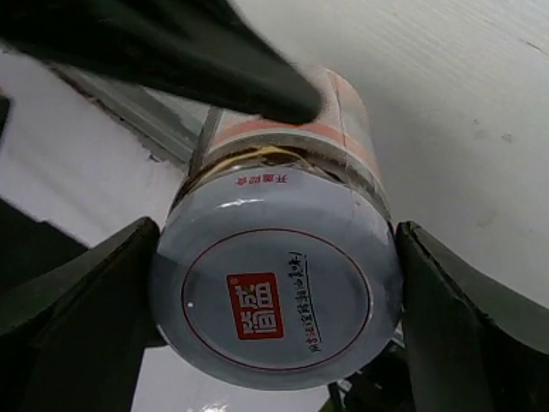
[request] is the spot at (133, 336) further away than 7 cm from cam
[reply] Yes
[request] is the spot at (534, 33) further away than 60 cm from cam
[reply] No
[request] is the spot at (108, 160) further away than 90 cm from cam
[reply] No
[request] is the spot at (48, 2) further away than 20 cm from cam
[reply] No
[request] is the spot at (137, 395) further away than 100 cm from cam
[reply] No
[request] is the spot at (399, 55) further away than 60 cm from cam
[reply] No
